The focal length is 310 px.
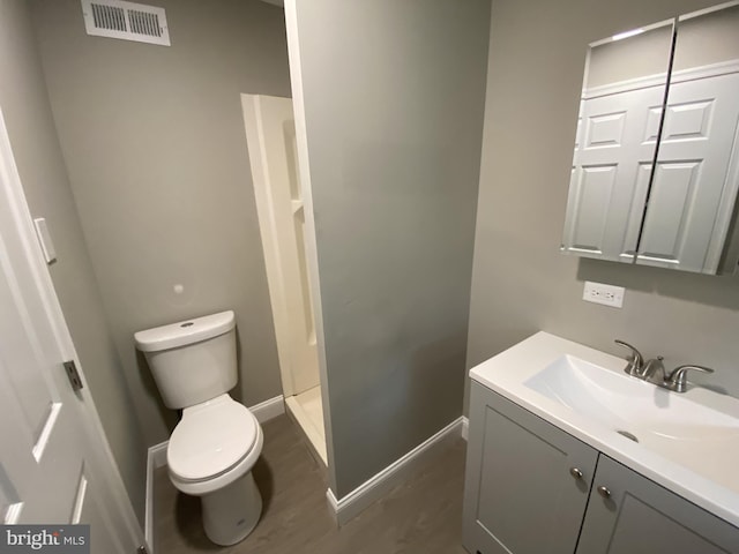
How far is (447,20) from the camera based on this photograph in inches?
47.5

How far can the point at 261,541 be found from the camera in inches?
54.5

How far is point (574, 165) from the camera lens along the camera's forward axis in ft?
3.81

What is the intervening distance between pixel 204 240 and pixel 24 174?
2.58 feet

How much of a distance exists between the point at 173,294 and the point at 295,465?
114cm

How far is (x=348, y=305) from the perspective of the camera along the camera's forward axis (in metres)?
1.20

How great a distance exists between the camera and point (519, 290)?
1.47 m

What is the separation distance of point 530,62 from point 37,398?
187 cm

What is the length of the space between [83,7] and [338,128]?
1.16m

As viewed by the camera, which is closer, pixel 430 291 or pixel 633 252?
pixel 633 252

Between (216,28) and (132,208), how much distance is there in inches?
36.7

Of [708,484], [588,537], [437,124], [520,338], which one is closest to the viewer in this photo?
[708,484]

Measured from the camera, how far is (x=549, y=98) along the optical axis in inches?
47.8

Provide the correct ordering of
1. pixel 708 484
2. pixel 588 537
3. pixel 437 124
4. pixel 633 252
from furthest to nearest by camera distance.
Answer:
pixel 437 124 → pixel 633 252 → pixel 588 537 → pixel 708 484

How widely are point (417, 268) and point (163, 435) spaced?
5.60ft

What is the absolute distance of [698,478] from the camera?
2.32ft

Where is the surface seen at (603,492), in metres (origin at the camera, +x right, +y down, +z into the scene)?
(0.62, 0.57, 0.83)

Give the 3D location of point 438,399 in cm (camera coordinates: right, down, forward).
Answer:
(38, 67, 172)

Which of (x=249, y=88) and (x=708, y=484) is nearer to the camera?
(x=708, y=484)

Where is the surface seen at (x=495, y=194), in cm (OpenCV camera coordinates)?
(59, -39, 147)

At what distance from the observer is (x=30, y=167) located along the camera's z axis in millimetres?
913

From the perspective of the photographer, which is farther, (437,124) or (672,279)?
(437,124)

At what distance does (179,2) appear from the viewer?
1373mm
